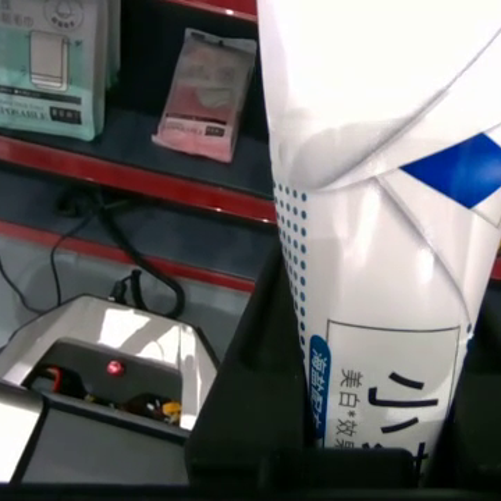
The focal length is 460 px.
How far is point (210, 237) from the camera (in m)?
1.126
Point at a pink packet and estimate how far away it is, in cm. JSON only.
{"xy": [215, 67], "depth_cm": 72.6}
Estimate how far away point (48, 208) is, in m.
1.099
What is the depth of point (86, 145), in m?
0.719
